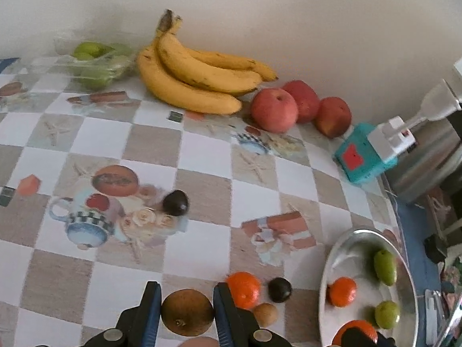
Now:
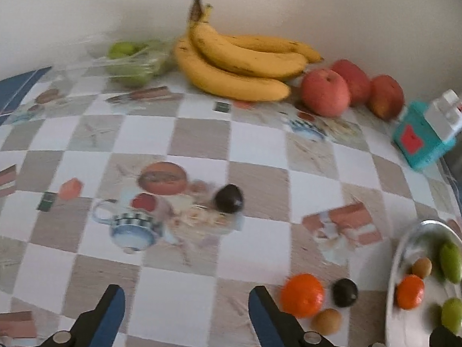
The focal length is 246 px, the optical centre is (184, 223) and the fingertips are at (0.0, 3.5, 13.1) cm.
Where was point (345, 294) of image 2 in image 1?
[280, 291]
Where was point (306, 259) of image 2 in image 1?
[244, 259]
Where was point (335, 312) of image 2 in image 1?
[271, 306]
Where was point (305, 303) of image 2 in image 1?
[243, 297]
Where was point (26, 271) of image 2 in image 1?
out of view
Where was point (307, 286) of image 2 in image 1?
[245, 282]
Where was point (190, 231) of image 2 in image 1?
[139, 231]
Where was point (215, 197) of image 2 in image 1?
[163, 201]
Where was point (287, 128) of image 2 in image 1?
[234, 140]
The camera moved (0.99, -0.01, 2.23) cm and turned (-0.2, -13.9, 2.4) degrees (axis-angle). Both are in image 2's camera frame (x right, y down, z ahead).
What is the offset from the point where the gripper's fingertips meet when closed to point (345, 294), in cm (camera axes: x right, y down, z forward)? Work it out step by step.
In image 1: (280, 291)
Lens distortion: too large to triangulate
Depth ≈ 17.4 cm
Right of the camera ≈ 14.0 cm
Down from the camera ≈ 6.2 cm
Offset = (right, down, depth) - fingertips = (14.0, 6.2, 17.4) - (0.0, 3.5, 13.1) = (14.0, 2.7, 4.3) cm
Between the fingers? no
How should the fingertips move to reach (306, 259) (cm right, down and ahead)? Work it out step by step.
In image 1: (244, 259)
Lens distortion: too large to triangulate
Depth ≈ 20.8 cm
Right of the camera ≈ 11.4 cm
Down from the camera ≈ 3.3 cm
Offset = (right, down, depth) - fingertips = (11.4, 3.3, 20.8) - (0.0, 3.5, 13.1) = (11.4, -0.2, 7.7) cm
Between the fingers? no
